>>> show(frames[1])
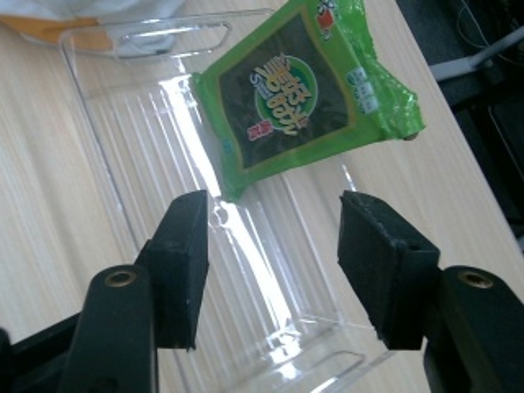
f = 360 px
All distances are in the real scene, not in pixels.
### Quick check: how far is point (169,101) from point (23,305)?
18.7 cm

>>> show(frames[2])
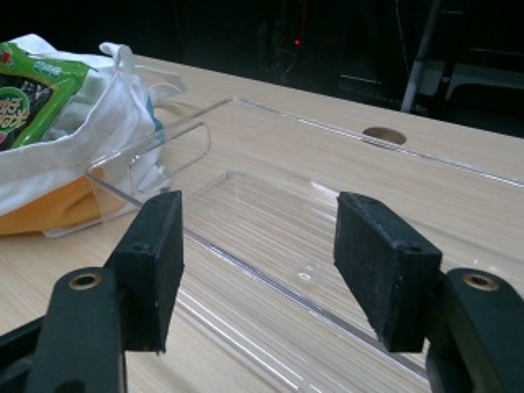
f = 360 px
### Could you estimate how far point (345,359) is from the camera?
20.8 cm

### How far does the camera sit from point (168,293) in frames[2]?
7.9 cm

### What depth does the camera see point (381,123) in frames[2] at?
46.8 cm

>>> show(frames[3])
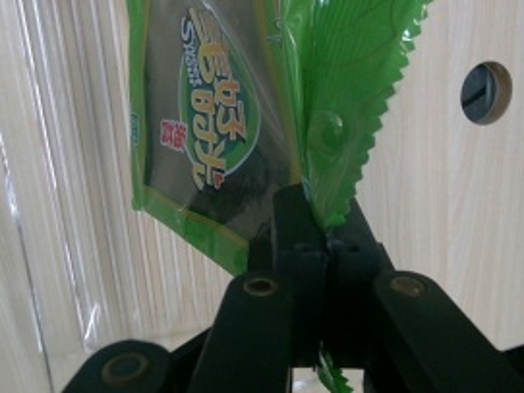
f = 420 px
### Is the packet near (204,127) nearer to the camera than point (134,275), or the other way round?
The packet near (204,127)

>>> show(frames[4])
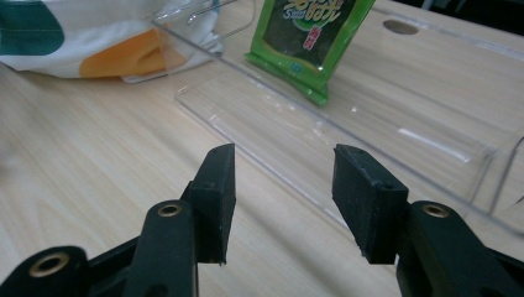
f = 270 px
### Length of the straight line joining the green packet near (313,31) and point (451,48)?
22.4 cm

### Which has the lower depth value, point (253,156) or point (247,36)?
Point (253,156)

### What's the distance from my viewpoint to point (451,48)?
34.7 cm

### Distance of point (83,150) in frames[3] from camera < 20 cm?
No

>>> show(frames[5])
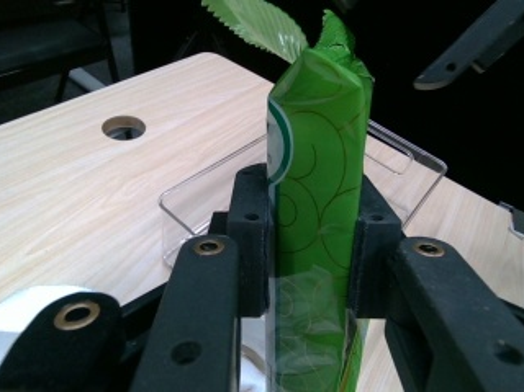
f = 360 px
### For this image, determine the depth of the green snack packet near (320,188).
8.1 cm

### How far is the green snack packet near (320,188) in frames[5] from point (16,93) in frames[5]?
172.2 cm

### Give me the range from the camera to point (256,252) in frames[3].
9.2 cm

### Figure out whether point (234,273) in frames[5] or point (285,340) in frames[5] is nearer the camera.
Point (234,273) in frames[5]

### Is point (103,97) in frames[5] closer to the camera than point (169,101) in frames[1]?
No

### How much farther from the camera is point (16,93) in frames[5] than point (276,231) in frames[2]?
114.2 cm

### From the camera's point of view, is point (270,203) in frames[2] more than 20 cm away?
Yes

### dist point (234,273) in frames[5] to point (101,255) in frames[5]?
28.4 cm

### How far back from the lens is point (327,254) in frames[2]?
27.4 cm

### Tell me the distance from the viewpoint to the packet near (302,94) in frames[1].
24.5 cm

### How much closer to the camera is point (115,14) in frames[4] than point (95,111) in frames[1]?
5.6 cm

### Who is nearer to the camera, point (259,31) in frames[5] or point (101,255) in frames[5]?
Point (259,31) in frames[5]

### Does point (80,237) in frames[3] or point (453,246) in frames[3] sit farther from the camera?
Point (453,246) in frames[3]

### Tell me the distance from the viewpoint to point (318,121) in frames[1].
24.0 cm

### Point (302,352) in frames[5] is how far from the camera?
9.6 cm

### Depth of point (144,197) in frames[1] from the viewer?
27.2 cm

